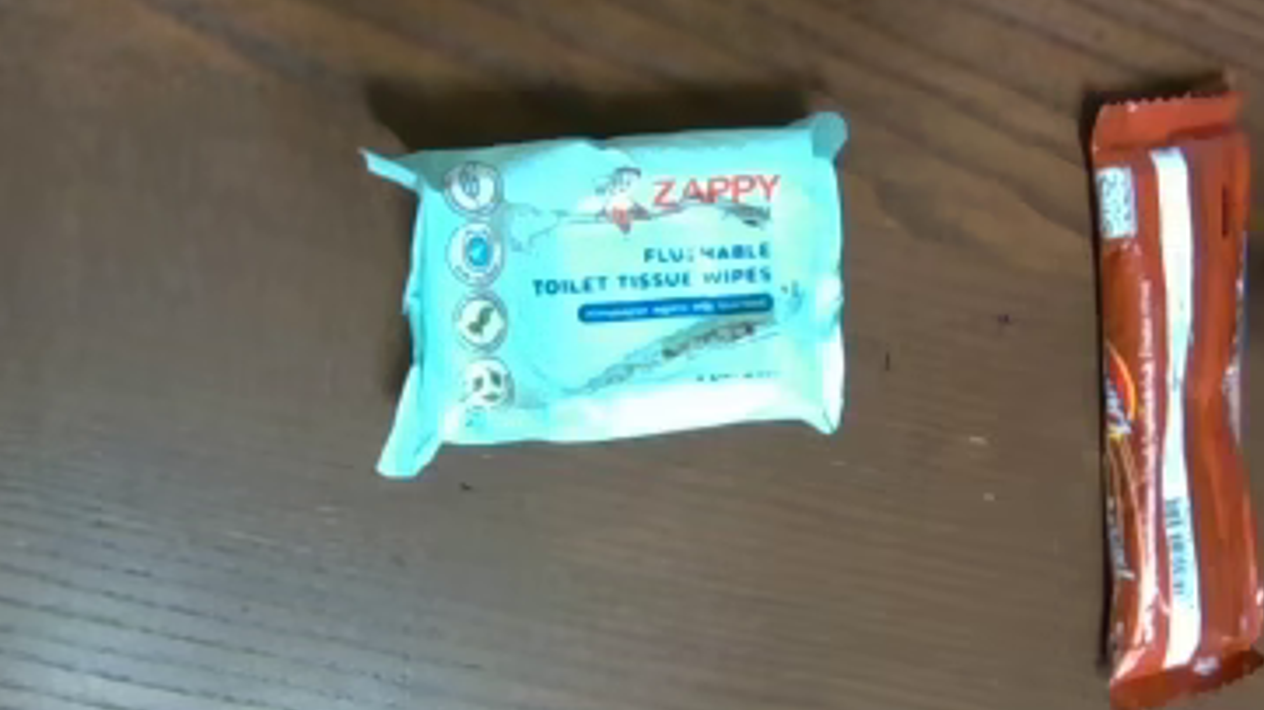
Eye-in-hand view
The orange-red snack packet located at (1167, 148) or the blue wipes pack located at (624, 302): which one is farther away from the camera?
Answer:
orange-red snack packet
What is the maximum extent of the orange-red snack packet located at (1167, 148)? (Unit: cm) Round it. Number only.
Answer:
19
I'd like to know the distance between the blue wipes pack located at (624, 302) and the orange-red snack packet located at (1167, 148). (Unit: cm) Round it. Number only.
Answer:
18
